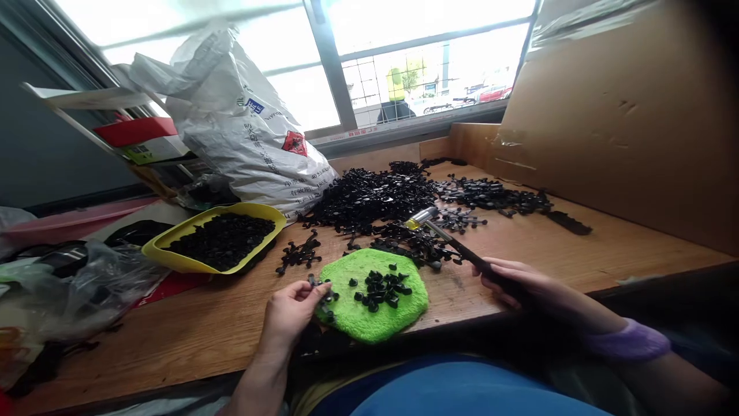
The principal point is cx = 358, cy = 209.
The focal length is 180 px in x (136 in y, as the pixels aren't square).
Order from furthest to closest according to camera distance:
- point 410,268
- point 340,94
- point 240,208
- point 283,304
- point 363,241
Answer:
1. point 340,94
2. point 240,208
3. point 363,241
4. point 410,268
5. point 283,304

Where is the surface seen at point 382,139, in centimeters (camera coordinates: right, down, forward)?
(10.7, -41.4, 80.5)

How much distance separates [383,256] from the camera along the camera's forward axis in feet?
1.199

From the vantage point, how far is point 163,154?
0.539 m

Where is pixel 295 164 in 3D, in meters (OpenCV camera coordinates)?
(-0.184, -0.177, 0.533)

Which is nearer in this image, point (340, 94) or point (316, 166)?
point (316, 166)

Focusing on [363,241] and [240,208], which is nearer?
[363,241]

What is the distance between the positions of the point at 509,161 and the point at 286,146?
69.4 cm

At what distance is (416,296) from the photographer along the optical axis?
0.278 metres

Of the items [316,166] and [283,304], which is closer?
[283,304]

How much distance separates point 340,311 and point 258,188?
0.458 m

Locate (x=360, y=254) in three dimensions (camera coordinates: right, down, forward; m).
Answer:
(0.005, 0.126, 0.383)

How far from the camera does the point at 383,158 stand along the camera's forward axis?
0.862m

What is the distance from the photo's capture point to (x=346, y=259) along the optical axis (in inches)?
14.82

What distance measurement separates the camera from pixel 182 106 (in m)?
0.468

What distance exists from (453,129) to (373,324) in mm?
981

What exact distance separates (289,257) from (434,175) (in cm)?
63.9

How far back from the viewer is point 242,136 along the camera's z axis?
0.472 m

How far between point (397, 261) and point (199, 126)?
0.682 m

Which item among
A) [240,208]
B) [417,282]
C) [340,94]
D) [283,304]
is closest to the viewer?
[283,304]

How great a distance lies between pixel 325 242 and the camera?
48.4cm

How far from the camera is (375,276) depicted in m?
0.317

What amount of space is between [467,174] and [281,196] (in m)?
0.670
